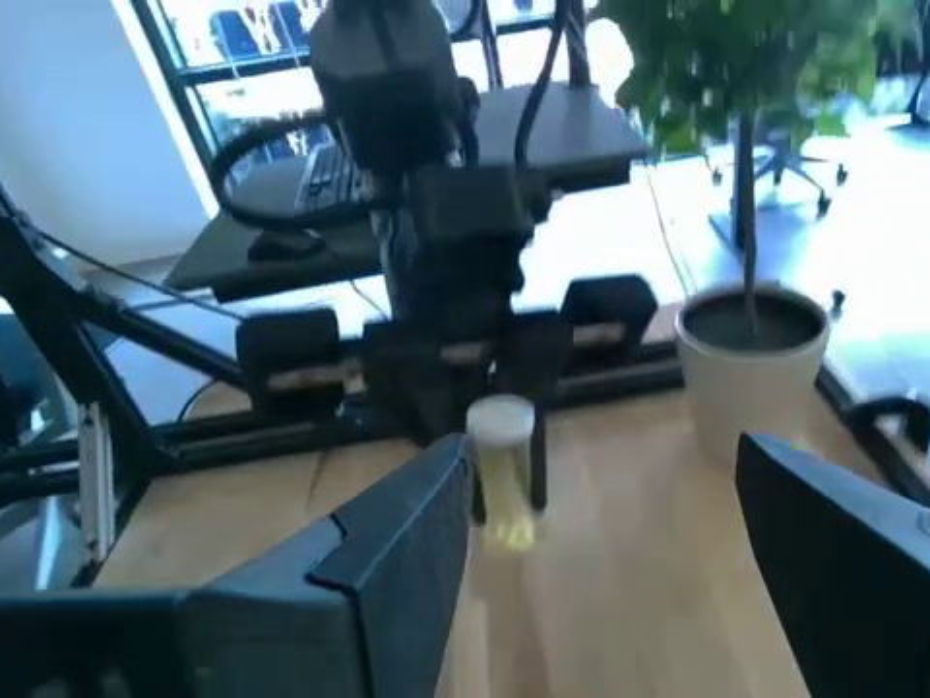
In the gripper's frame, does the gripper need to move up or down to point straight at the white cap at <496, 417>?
down
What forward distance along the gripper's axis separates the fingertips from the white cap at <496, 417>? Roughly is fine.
15 cm
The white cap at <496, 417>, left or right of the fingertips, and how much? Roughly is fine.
4 cm to the left
